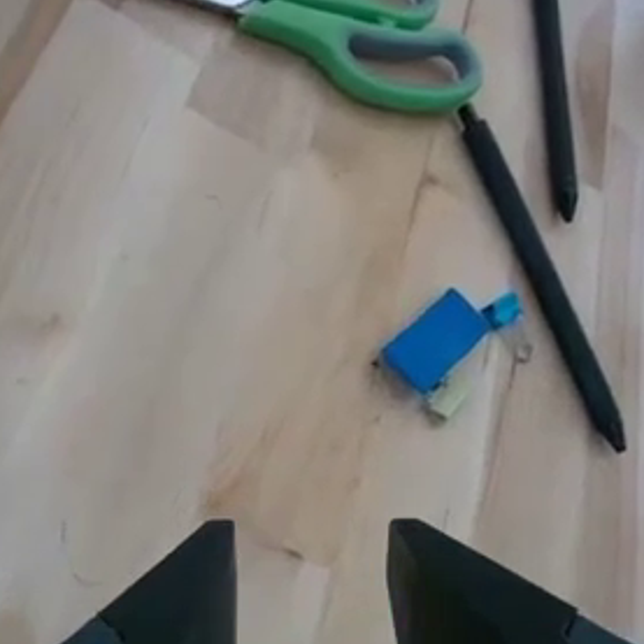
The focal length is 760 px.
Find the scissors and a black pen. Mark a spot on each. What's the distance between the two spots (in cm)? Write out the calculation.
Scissors: at (349, 31), depth ~ 27.0 cm
Black pen: at (496, 173), depth ~ 29.0 cm
Gap in the image plane ~ 7.4 cm
Depth gap = 29.0 - 27.0 = 2.0 cm
Distance = sqrt(gap in the image plane**2 + depth gap**2) = sqrt(7.4**2 + 2.0**2) = 7.7 cm
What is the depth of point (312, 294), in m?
0.239
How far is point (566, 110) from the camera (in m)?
0.323
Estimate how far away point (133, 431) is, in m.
0.199
